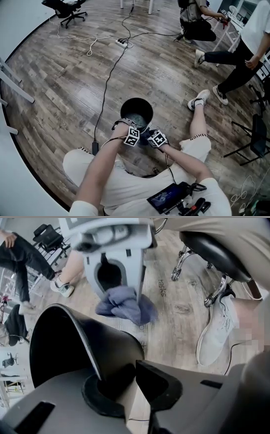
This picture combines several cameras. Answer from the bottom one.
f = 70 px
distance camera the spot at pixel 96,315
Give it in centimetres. The depth is 34.1 cm.
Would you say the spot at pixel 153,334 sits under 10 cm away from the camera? Nope.
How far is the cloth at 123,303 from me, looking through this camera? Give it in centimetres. Roughly 9.7 cm.
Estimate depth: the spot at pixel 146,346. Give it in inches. It's roughly 10.9 in from the lens.
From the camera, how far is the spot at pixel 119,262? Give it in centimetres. It's 7.9 cm away.
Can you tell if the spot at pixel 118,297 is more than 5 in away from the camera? Nope.
